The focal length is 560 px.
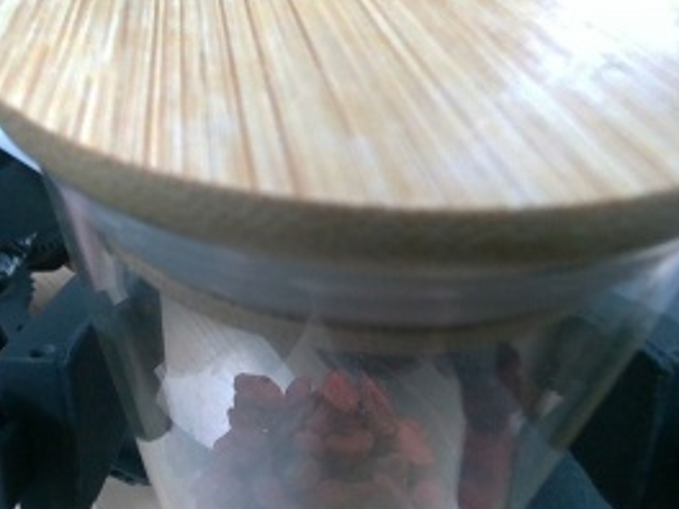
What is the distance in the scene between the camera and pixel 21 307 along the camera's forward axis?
161 millimetres

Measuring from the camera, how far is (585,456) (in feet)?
0.280

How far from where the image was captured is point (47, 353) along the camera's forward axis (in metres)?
0.065

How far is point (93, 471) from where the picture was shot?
73 mm

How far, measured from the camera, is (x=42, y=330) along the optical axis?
0.224 ft

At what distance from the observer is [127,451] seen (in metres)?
0.171

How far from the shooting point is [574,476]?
0.644 feet

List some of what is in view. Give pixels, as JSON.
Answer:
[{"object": "lid", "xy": [410, 70]}]

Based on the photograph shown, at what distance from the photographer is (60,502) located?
68mm
